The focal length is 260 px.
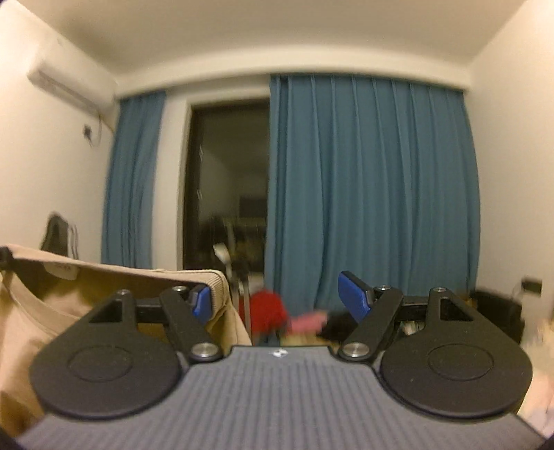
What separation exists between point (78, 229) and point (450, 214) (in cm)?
281.2

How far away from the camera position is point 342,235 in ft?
5.485

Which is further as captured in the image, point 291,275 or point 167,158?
point 167,158

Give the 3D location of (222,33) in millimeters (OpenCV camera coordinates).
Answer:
(-430, -1315, 1489)

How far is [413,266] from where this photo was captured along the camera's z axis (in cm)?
160.8

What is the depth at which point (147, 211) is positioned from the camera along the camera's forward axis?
187.4cm

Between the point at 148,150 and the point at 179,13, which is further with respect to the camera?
the point at 148,150

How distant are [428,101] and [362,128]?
2.121 feet

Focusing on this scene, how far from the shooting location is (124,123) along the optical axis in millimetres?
1893

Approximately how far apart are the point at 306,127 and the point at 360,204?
658 millimetres

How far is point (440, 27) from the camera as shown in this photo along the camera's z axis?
1138 mm

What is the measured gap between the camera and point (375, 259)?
163.9cm

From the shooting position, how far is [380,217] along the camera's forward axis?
165.1 cm

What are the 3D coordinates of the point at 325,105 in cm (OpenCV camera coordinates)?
(32.5, -79.2, 173.9)

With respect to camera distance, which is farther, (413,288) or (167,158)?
(167,158)

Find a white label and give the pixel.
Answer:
(59, 270)

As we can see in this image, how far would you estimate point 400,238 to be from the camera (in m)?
1.636

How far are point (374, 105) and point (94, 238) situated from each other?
245.6 centimetres
